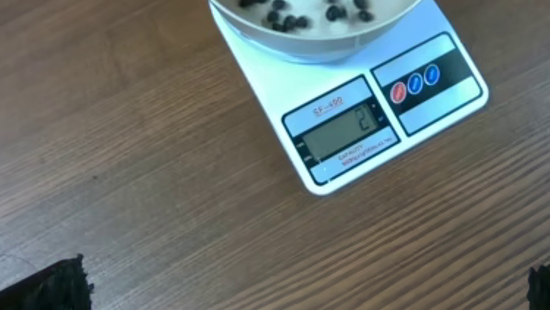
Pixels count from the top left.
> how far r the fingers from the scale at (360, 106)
around 24.5 cm
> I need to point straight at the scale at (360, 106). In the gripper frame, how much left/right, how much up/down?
right 2.7 cm / down 6.6 cm
